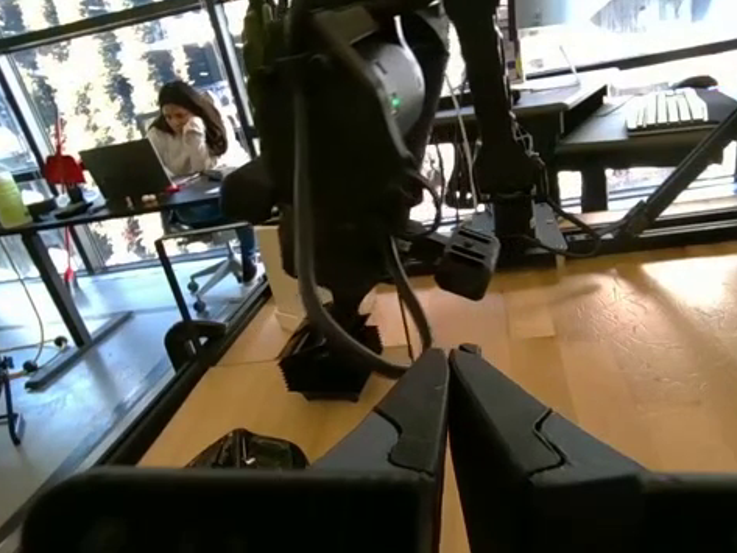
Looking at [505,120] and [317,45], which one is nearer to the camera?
[317,45]

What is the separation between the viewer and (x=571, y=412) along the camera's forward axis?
1.315ft

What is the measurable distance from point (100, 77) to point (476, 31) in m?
3.578

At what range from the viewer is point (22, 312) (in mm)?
3262

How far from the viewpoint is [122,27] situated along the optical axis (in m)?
3.250

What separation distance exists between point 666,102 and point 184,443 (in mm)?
1184

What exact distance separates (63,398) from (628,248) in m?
2.479

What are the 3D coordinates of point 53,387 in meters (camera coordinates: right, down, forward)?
(-1.481, 0.523, 2.458)

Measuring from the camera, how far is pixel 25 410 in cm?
230.9

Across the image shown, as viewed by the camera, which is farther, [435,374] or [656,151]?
[656,151]

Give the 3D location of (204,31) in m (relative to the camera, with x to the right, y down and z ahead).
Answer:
(-1.011, -1.520, 3.197)

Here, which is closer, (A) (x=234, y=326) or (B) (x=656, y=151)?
(A) (x=234, y=326)

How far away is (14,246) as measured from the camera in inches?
124.19

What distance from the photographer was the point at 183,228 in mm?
2437

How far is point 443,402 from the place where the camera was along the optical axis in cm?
7.5

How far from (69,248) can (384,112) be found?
3992 mm

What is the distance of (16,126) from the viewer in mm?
3500
